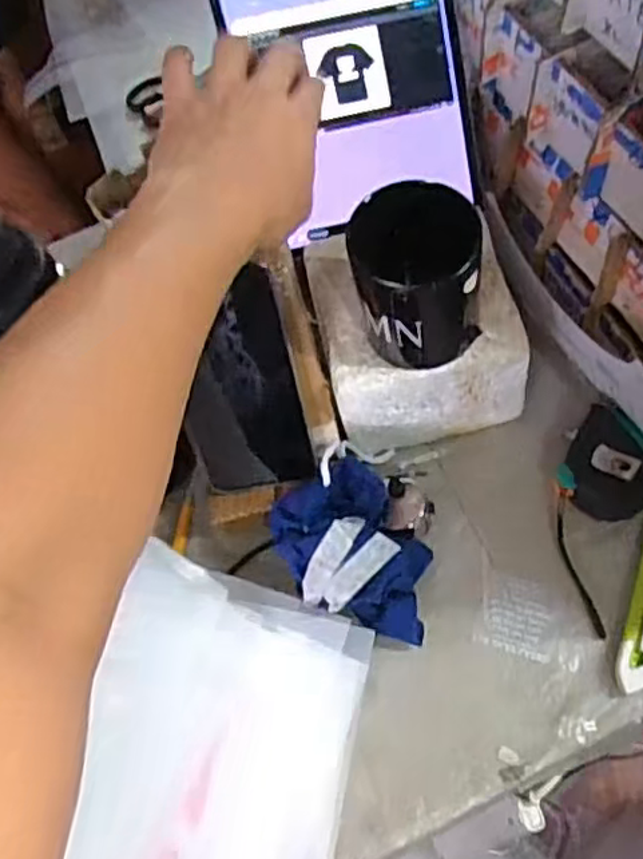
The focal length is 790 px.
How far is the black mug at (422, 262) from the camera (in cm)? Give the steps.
Edges: (414, 180), (414, 369)
Physical size ≈ 12.5 cm
Size in pixels = 369 − 180 = 189 px
Distance = focal length × physical size / size in pixels = 790 × 12.5 / 189 = 52.2 cm
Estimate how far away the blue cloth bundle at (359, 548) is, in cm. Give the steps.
Edges: (317, 476), (421, 645)
Physical size ≈ 14.3 cm
Size in pixels = √((421 − 317)² + (645 − 476)²) = 198 px
Distance = focal length × physical size / size in pixels = 790 × 14.3 / 198 = 57.1 cm
